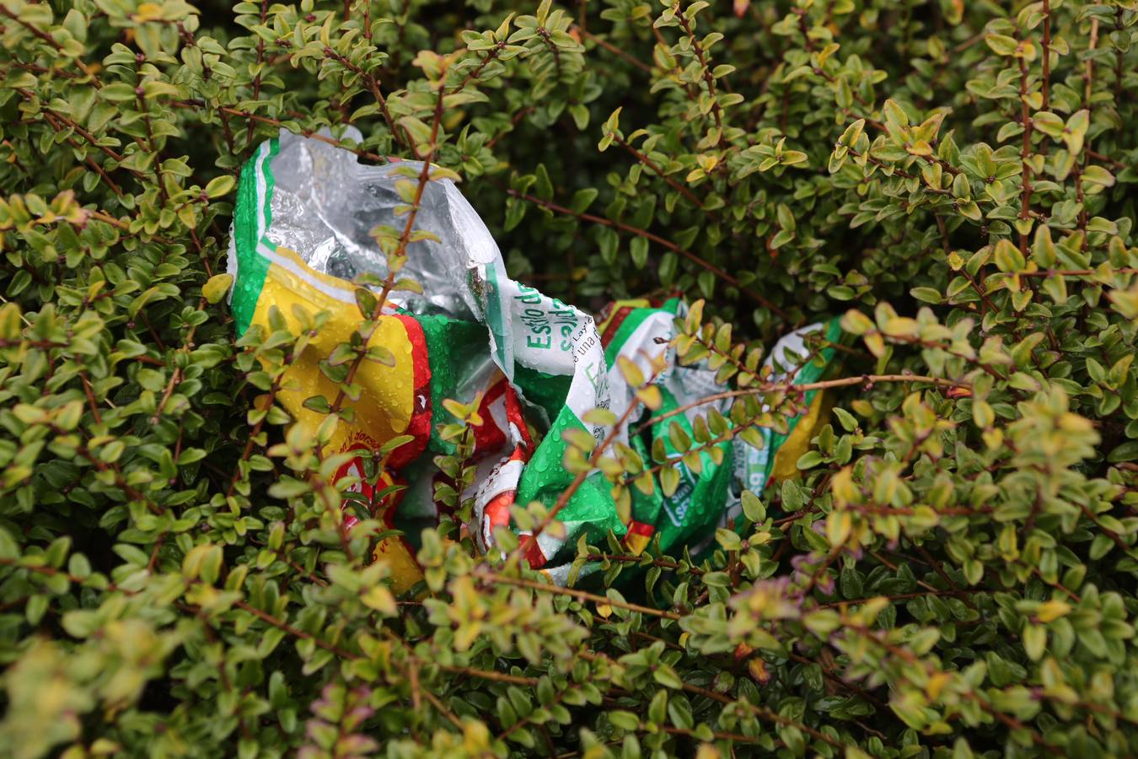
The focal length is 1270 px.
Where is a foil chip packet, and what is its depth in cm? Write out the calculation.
Pixel: (483, 357)
Edges: (237, 224), (738, 511)
Apparent size = √((738 − 237)² + (511 − 224)²) = 577 px
Real size ≈ 17.0 cm
Depth = focal length × real size / apparent size = 1270 × 17.0 / 577 = 37.4 cm
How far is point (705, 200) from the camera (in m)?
0.408
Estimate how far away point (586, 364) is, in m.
0.362
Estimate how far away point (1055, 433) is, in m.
0.280
